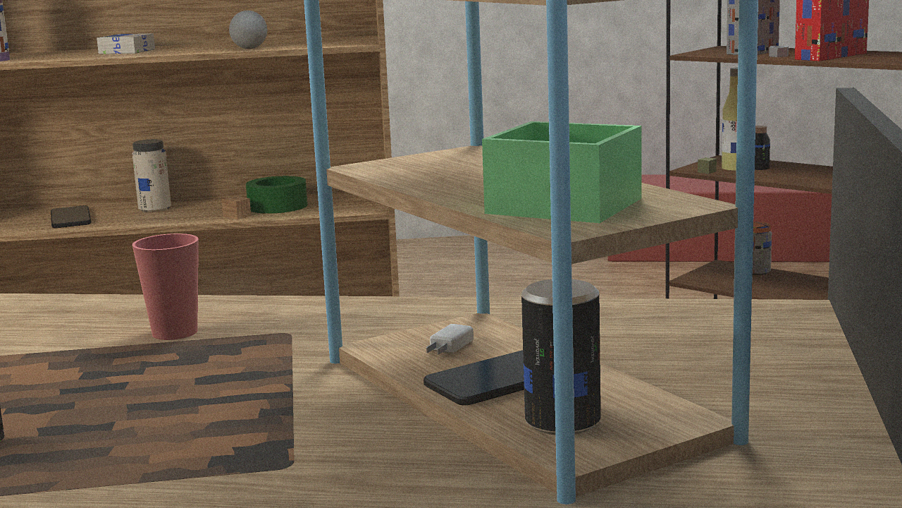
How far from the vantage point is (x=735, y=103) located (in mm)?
2804

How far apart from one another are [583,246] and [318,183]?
40.4 cm

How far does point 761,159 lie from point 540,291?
1912mm

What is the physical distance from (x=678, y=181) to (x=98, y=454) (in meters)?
3.330

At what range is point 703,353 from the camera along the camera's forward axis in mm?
1277

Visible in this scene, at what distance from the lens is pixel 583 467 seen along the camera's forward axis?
98.4 cm

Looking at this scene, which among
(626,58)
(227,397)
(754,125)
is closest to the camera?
(754,125)

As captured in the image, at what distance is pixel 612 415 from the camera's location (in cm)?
108.3

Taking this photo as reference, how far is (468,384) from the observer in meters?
1.148

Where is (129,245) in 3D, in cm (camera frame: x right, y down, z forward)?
(-63.6, -1.6, 242.8)

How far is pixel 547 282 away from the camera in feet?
3.482

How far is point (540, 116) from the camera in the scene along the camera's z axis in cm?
448.6

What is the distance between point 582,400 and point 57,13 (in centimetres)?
163.1

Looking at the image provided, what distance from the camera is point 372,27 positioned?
2354 mm

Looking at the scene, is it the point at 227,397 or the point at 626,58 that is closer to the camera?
the point at 227,397

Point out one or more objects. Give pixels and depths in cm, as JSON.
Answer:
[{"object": "cup", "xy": [169, 283], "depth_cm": 137.0}, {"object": "bin", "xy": [592, 171], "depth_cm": 96.3}]

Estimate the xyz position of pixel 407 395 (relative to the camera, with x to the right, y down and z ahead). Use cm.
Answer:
(-4.1, 13.5, 117.2)

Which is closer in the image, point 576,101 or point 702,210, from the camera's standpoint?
point 702,210
